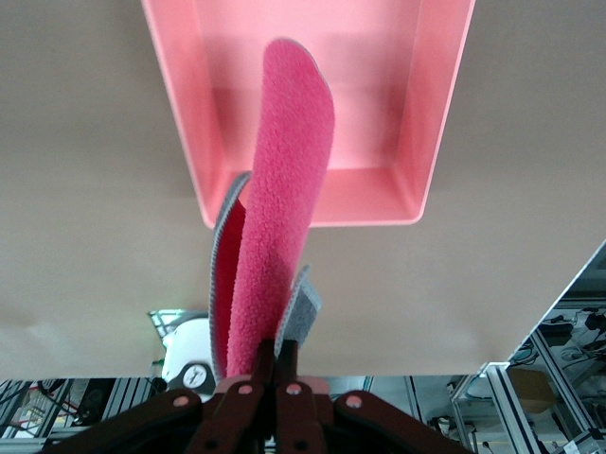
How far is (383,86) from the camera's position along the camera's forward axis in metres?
0.409

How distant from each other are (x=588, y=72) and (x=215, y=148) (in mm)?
425

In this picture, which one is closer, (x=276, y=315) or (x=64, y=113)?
(x=276, y=315)

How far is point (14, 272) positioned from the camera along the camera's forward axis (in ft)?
1.984

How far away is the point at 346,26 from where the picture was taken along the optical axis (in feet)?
1.205

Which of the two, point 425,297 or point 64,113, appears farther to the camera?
point 425,297

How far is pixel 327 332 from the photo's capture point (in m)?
0.742

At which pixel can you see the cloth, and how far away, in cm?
(281,199), 16.1 cm

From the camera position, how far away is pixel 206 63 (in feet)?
1.276

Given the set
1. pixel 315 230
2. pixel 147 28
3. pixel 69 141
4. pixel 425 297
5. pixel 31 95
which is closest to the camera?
pixel 147 28

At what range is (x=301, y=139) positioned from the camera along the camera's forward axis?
0.540 ft

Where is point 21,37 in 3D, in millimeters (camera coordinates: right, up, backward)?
(-287, 194, -368)

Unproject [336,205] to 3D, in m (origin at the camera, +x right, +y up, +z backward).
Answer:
(0.037, 0.027, -0.431)

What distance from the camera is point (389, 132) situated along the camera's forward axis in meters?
0.447

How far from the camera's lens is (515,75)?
40.1 cm

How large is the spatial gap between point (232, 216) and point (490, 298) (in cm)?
62.7

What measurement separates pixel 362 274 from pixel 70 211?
0.457 m

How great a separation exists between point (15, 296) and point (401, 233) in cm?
67.9
